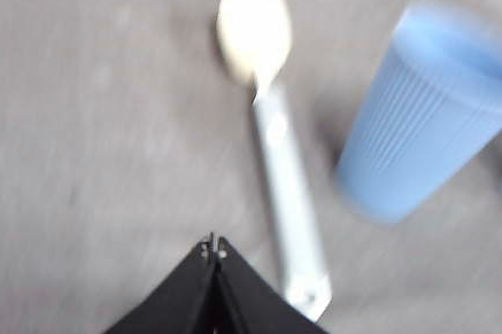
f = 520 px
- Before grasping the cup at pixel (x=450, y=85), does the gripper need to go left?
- No.
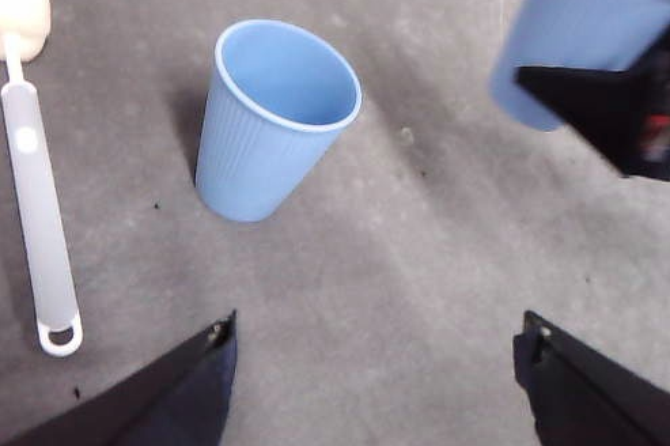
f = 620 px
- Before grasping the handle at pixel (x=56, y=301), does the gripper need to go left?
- Yes.
